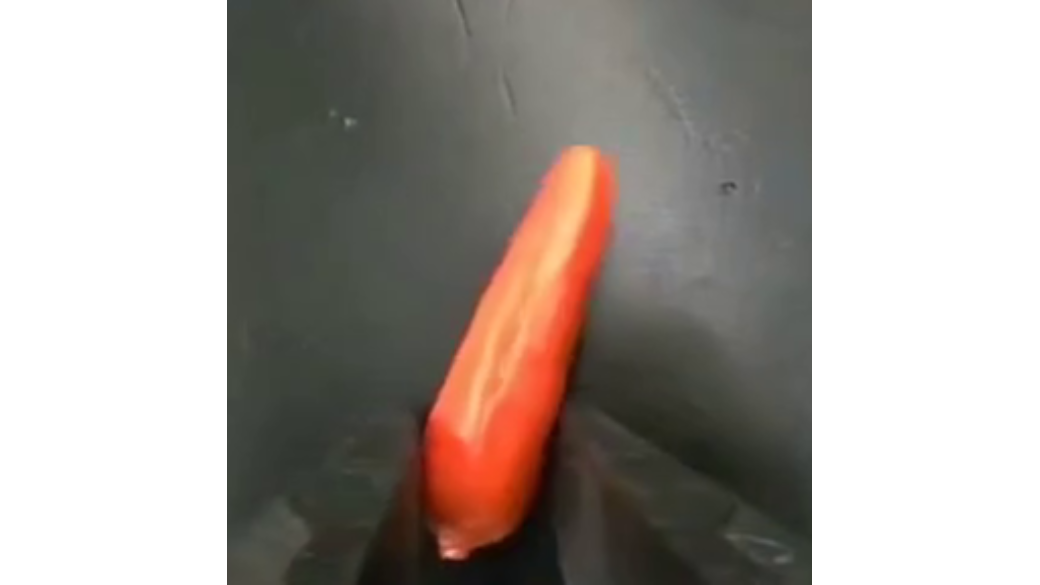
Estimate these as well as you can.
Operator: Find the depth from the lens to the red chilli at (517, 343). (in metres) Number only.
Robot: 0.096
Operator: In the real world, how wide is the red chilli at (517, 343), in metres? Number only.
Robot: 0.014
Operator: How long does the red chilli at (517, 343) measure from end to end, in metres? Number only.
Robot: 0.056
